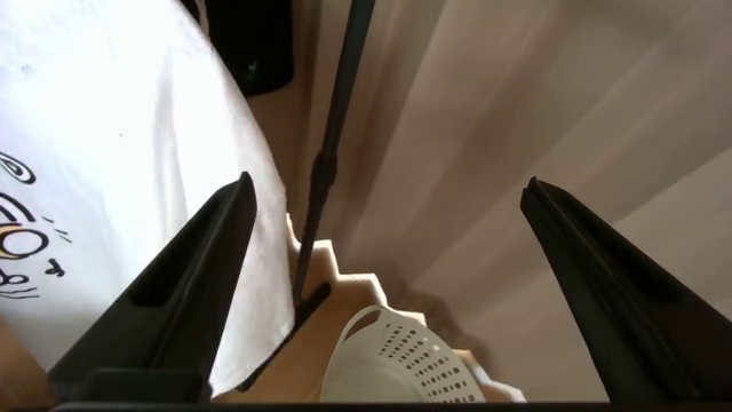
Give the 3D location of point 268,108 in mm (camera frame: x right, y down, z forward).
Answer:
(-246, -254, 956)

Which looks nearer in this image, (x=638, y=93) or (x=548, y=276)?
(x=638, y=93)

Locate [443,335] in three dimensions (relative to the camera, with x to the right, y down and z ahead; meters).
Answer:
(0.246, 0.399, 1.145)

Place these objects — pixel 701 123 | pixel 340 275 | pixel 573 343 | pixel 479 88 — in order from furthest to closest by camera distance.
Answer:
pixel 340 275 → pixel 573 343 → pixel 479 88 → pixel 701 123

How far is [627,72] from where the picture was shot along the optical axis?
1.535 ft

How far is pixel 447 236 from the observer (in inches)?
34.12

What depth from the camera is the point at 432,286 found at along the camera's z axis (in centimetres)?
101.7

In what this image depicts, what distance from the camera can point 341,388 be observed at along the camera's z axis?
1.040 meters

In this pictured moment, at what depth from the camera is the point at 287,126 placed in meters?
0.958

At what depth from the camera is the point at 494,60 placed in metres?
0.563

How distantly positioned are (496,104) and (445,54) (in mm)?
119

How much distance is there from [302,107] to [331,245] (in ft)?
1.684

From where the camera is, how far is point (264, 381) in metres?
1.013

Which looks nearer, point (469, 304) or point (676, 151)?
point (676, 151)

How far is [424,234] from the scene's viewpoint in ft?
2.988

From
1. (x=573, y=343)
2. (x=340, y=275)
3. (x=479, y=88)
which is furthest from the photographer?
(x=340, y=275)

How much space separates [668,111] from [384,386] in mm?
947

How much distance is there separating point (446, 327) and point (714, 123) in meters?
0.822

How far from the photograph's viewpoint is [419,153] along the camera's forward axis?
76.9cm

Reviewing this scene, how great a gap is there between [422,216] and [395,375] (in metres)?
0.518

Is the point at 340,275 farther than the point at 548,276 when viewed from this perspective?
Yes

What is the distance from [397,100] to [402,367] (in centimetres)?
76.6

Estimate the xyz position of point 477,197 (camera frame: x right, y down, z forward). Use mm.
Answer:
(229, -19, 745)
